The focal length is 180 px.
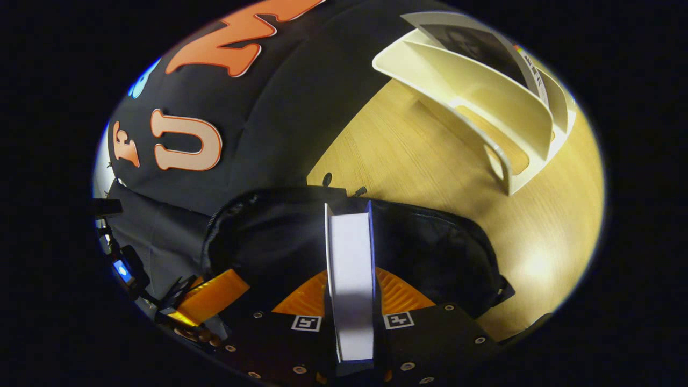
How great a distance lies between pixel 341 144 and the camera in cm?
57.5

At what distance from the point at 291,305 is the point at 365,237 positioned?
0.094 metres

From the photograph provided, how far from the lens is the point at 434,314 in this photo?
61 mm

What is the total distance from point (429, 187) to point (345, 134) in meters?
0.390

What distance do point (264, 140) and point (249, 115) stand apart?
0.122 m

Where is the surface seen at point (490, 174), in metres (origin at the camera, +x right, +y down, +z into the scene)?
(0.227, -0.042, 0.199)

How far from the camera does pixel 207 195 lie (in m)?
0.615

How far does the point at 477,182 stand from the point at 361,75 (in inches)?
17.49

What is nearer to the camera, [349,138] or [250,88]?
[250,88]

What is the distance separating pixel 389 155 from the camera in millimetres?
385

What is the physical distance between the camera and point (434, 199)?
0.910 ft

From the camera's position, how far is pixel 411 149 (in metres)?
0.335

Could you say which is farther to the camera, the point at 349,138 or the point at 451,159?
the point at 349,138

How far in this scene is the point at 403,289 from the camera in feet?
0.333

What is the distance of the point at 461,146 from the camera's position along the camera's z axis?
244 millimetres

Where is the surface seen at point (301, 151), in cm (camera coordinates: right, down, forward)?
(-15.9, -19.8, 60.7)

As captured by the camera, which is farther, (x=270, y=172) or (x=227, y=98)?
(x=270, y=172)

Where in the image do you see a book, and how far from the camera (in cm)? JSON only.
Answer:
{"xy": [349, 257], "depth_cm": 14.6}
